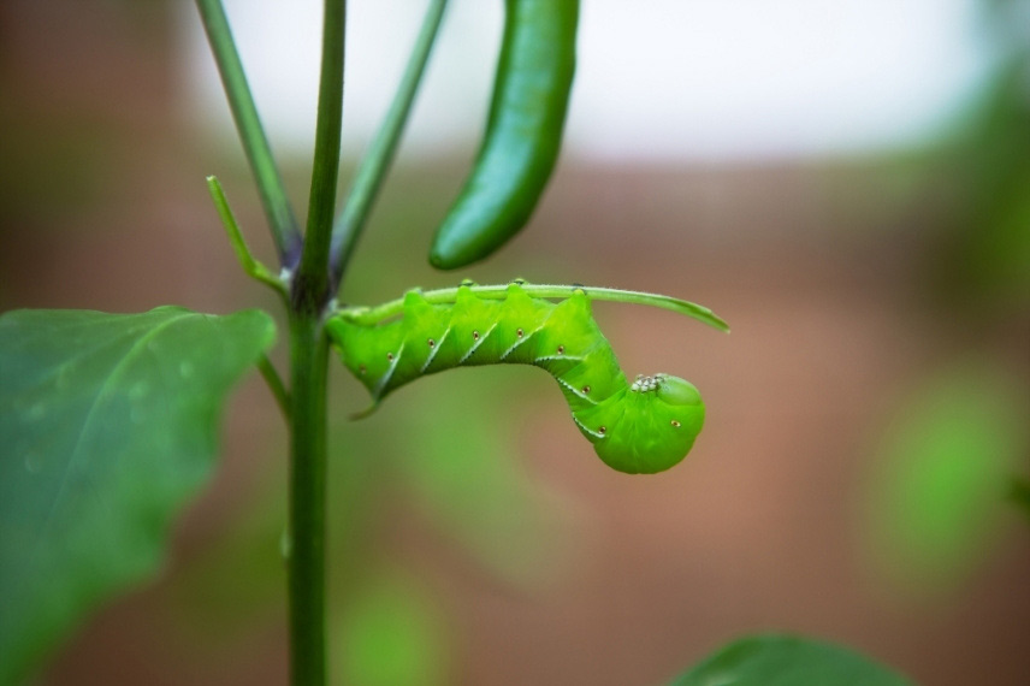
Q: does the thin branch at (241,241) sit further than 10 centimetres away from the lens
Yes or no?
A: Yes.
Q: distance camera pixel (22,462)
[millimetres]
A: Around 157 millimetres.
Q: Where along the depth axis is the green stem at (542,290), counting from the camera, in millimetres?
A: Around 198 millimetres.
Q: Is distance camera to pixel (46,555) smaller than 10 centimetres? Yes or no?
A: No.
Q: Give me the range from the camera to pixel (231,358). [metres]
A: Around 0.164 metres.
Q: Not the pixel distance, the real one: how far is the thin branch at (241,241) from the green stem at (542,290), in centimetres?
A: Around 4.4 centimetres.
